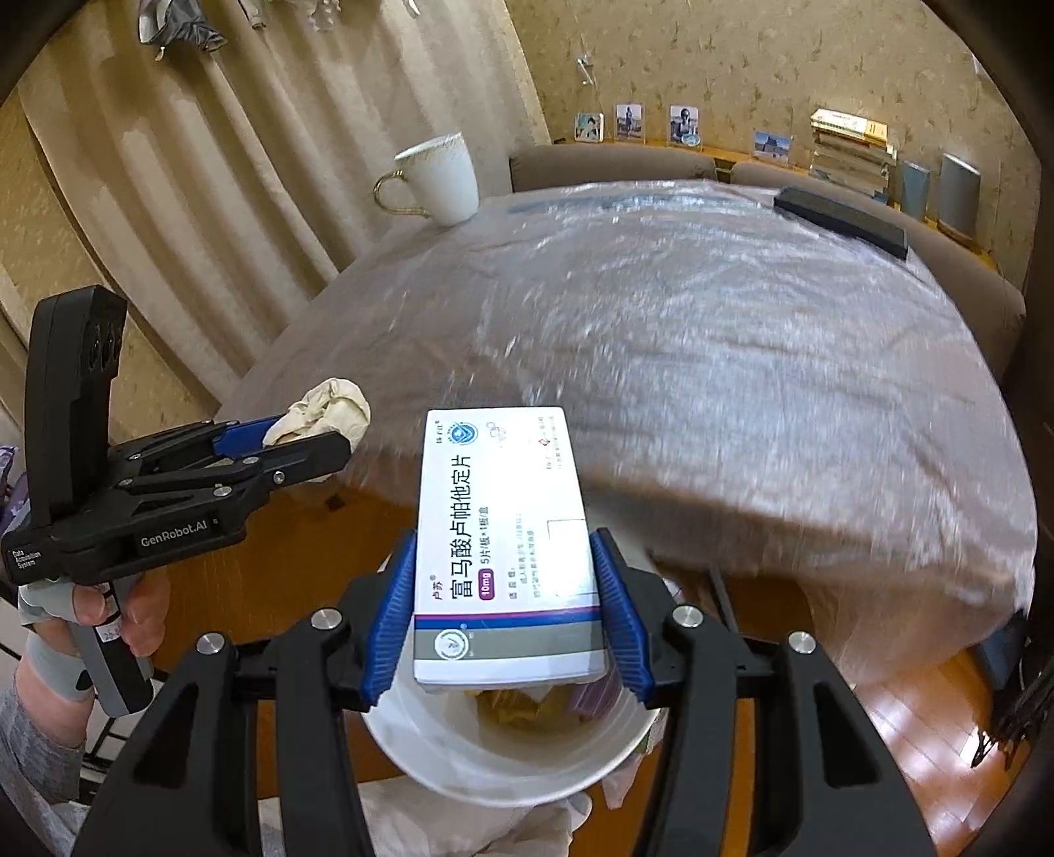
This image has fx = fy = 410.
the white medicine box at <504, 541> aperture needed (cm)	4.6
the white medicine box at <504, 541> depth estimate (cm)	10.4
